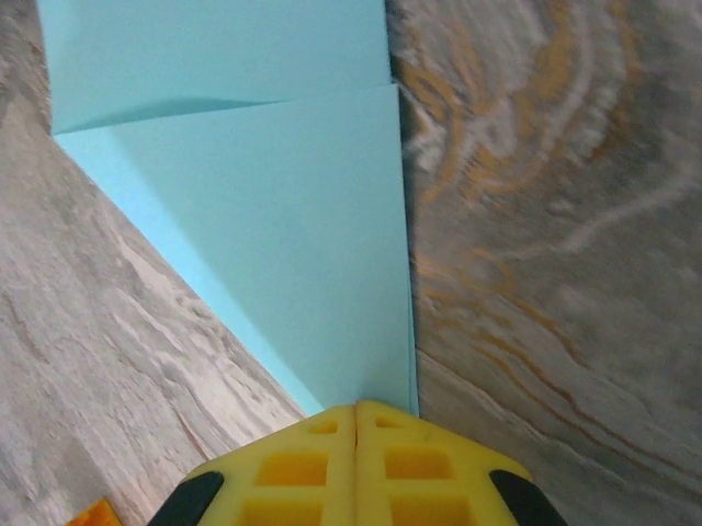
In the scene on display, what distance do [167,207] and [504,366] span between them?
89 millimetres

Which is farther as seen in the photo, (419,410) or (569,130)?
(419,410)

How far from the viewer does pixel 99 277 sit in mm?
137

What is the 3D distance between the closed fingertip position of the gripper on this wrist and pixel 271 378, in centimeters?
2.6

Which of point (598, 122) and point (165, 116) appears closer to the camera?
point (598, 122)

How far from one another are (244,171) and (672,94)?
0.251 feet

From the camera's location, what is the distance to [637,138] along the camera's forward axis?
2.39 inches

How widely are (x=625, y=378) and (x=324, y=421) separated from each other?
0.052m

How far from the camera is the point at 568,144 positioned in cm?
6.5

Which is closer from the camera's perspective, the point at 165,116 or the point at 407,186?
the point at 407,186

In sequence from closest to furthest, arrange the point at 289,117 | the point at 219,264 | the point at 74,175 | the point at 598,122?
the point at 598,122 < the point at 289,117 < the point at 219,264 < the point at 74,175

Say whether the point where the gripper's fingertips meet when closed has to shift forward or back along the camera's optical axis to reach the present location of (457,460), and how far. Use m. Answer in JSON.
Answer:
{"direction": "back", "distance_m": 0.027}

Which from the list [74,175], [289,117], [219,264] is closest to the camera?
[289,117]

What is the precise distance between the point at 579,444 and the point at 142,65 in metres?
0.123

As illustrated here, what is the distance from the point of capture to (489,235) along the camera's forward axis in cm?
7.4

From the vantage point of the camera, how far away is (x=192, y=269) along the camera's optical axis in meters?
0.112

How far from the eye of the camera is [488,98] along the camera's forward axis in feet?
0.227

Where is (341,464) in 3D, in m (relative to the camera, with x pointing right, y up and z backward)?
(-0.002, -0.031, -0.066)

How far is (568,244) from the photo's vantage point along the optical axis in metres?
0.068

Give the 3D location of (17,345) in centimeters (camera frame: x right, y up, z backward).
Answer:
(-14.1, -3.5, -17.8)

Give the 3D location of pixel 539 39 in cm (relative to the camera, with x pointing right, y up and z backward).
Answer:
(2.8, 3.4, -6.4)

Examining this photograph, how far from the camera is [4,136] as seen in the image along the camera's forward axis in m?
0.148

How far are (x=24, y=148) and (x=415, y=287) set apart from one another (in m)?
0.144

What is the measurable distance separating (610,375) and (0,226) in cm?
20.4

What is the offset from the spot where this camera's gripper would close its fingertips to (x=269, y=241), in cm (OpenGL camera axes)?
(-1.9, 4.0, -0.2)

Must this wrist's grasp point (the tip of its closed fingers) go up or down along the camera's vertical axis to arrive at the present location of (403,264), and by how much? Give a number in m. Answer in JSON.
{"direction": "up", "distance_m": 0.035}

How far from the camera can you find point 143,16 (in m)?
0.100
